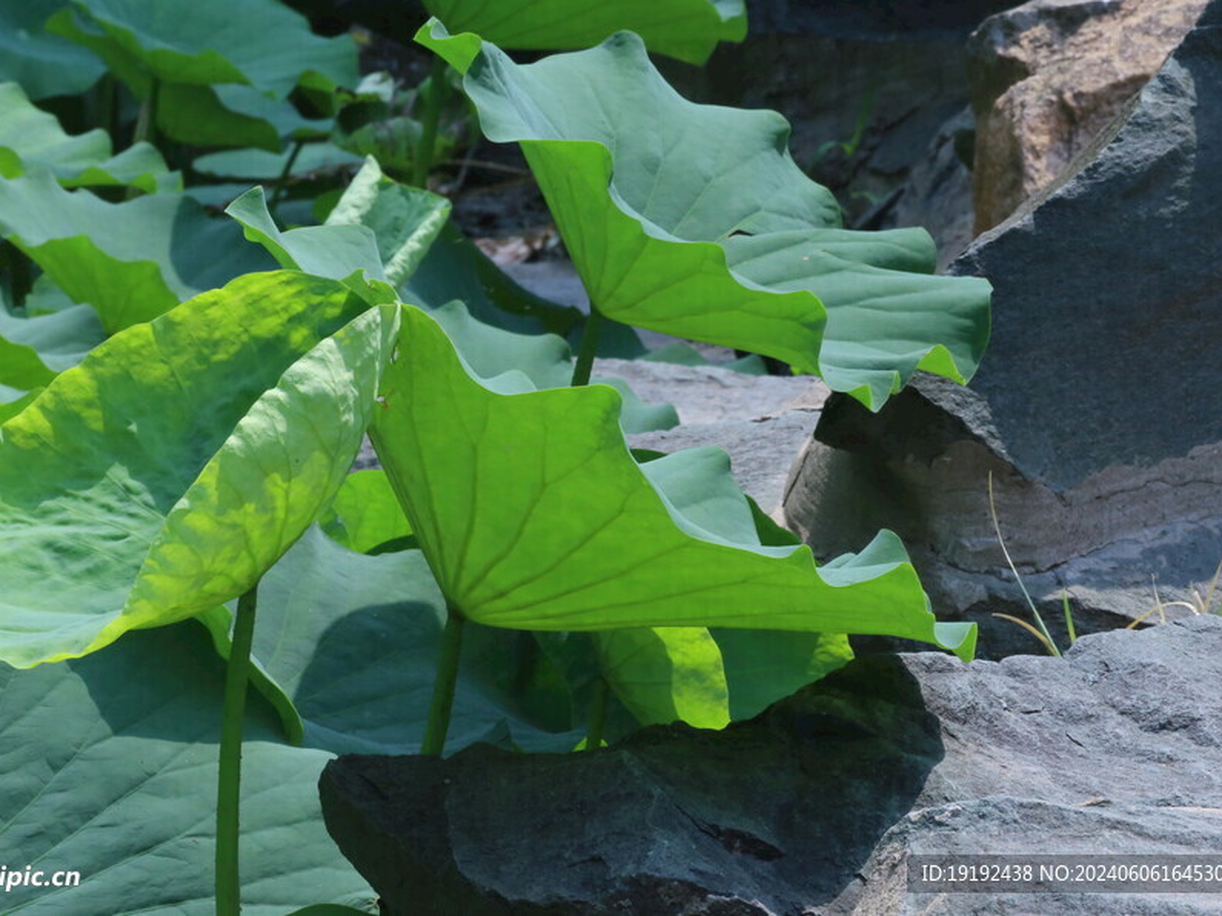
(1) what is distance of the green stem at x=444, y=684 to the camera
(A) 0.82 m (B) 3.72 m (C) 1.36 m (D) 2.25 m
Solution: C
(2) From the camera, how far is the point at x=100, y=455?
(A) 1.86 m (B) 1.26 m
Solution: B
(3) Is it the case that the point at x=601, y=507 lies farther from the camera than the point at x=755, y=136?
(A) No (B) Yes
Solution: A
(4) camera to the point at x=844, y=294 distance pls
(A) 0.43 m (B) 1.04 m (C) 0.67 m (D) 1.61 m
Solution: D
(5) What is the Euclidean distance between the point at x=844, y=294 and the green stem at x=444, y=684?
(A) 0.44 m (B) 4.17 m (C) 1.96 m (D) 0.93 m
Solution: A
(6) Please compute the straight-line distance between the point at x=601, y=507 and the point at x=100, y=455.
(A) 0.46 m (B) 0.10 m (C) 0.16 m (D) 0.27 m
Solution: D
